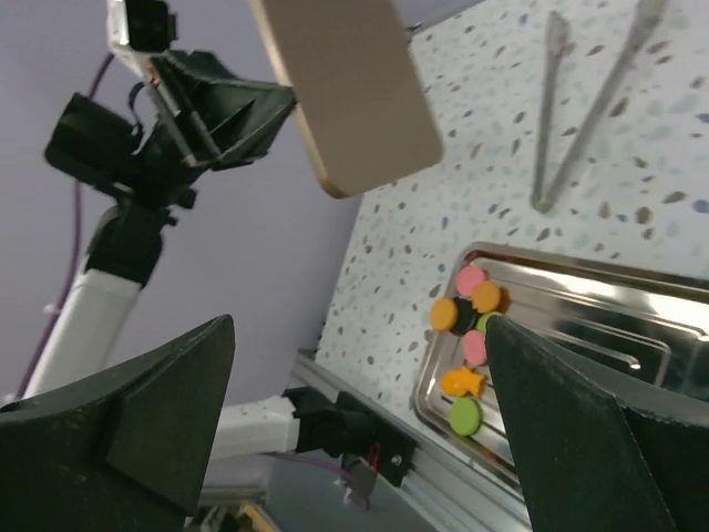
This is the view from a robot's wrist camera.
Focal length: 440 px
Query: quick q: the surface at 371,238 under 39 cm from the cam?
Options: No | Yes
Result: No
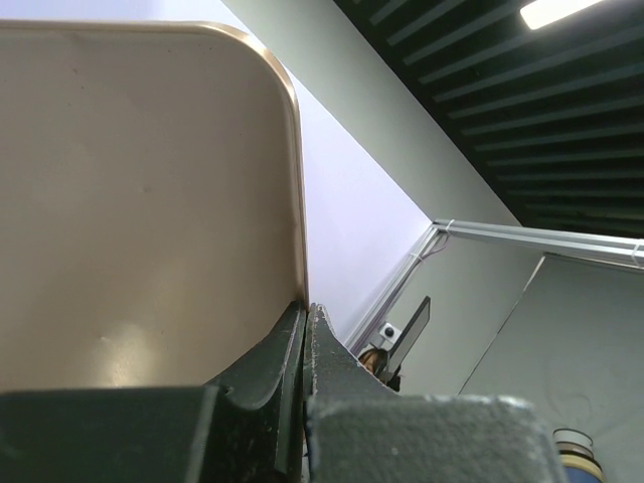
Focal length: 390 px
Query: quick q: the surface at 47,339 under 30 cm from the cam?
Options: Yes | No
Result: Yes
